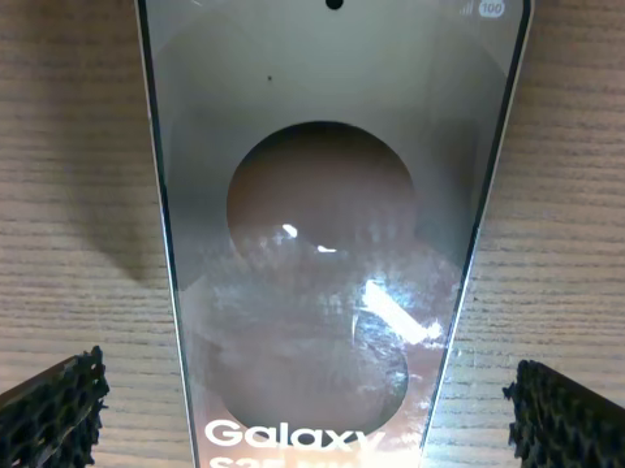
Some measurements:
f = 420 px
Which object has the greater depth, pixel column 296, row 281 or pixel column 52, row 42? Answer: pixel column 296, row 281
Tell me the distance from the viewpoint to pixel column 360, row 308. Round it. Answer: 12cm
Identify the one closer to the camera: pixel column 436, row 429 or pixel column 18, row 34. Answer: pixel column 18, row 34
Say the depth of pixel column 18, row 320. Round it. Answer: 13cm
What's the straight distance from pixel column 360, row 308 over to pixel column 296, row 281? Round it. Answer: 2cm
